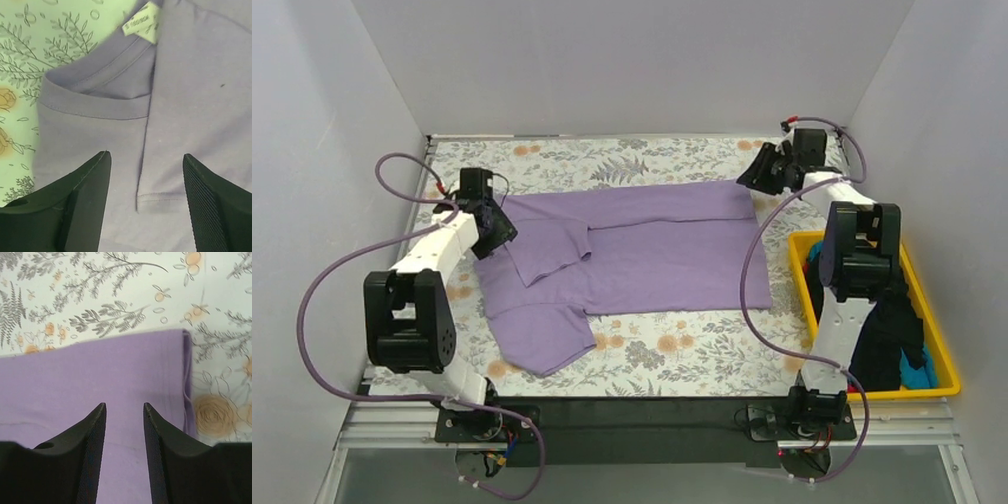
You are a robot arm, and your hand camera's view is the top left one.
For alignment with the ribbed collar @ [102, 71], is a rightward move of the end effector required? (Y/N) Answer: N
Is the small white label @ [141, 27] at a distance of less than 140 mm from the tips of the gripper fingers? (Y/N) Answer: Y
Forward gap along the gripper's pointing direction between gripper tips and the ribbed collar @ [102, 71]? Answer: Estimated 7.8 cm.
